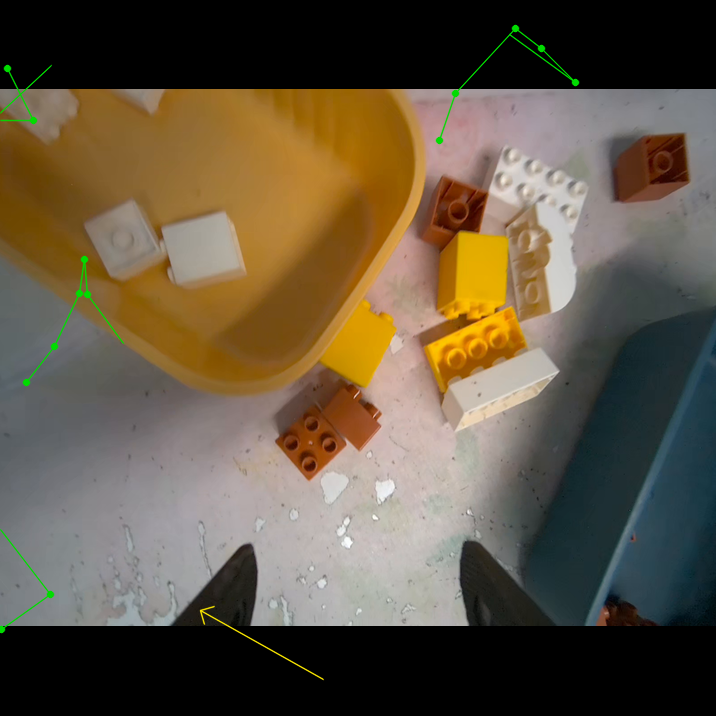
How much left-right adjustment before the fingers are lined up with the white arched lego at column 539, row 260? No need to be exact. 119 mm to the right.
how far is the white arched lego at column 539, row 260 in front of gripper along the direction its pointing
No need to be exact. 142 mm.
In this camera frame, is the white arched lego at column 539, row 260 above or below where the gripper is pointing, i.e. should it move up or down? Up.
